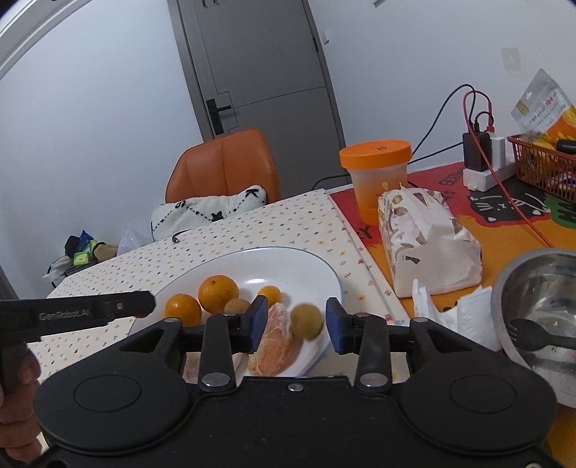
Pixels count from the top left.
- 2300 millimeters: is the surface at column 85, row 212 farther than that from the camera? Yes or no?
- no
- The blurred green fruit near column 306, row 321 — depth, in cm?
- approx. 19.9 centimeters
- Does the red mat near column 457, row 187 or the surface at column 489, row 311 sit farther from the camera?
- the red mat near column 457, row 187
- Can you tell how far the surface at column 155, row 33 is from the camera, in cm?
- approx. 116.6 centimeters
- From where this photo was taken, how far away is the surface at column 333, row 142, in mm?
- approx. 1689 millimeters
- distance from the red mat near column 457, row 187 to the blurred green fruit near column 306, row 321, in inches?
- approx. 15.0 inches
